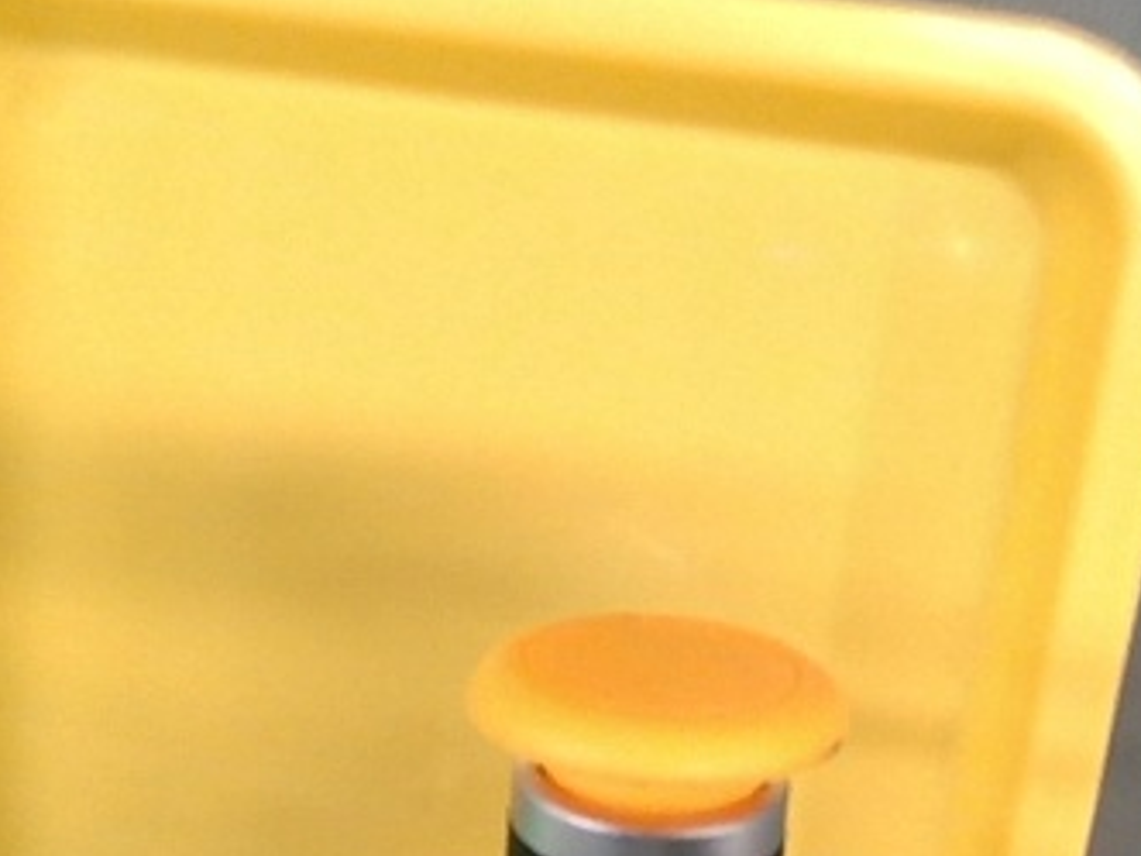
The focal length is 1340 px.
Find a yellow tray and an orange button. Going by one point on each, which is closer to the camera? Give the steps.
Yellow tray: pixel (118, 376), depth ≈ 27.8 cm
Orange button: pixel (647, 716), depth ≈ 12.5 cm
Comparison: 12.5 < 27.8
Closer: orange button
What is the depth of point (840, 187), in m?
0.260
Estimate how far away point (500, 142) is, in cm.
26.3
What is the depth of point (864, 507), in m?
0.274
